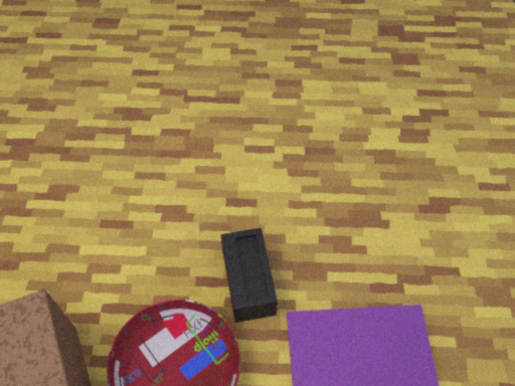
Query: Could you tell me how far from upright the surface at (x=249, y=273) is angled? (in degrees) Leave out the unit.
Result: 90
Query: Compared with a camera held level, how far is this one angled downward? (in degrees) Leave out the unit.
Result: 58
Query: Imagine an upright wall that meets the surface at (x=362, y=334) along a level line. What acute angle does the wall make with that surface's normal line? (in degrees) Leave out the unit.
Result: 0
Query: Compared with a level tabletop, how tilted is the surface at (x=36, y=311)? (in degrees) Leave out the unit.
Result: 0
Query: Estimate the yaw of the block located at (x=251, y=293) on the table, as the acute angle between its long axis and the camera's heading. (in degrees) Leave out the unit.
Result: 11
